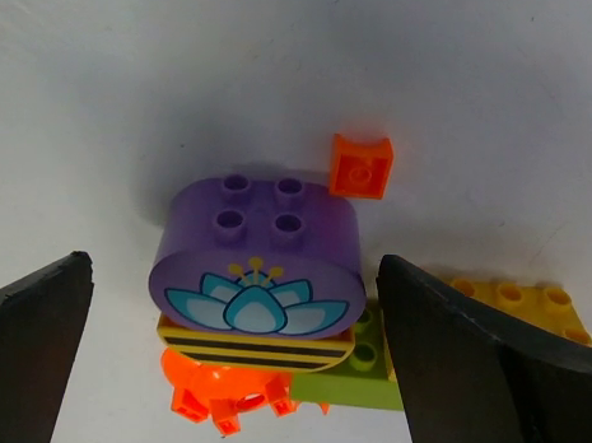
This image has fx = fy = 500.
1. Slicing the image top to bottom at a point between the purple brick at pixel [260, 243] and the small orange-red brick at pixel [360, 164], would the purple brick at pixel [260, 243] be in the right or left half? Return JSON.
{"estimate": "left"}
2. Suppose the image is a map with north at the top. Is the small orange-red brick at pixel [360, 164] north of the purple brick at pixel [260, 243]? Return JSON.
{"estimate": "yes"}
3. If something were placed exactly halfway between the olive-green brick at pixel [368, 373] and the purple brick at pixel [260, 243], would it appear to the left of the olive-green brick at pixel [368, 373]? Return JSON.
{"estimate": "yes"}
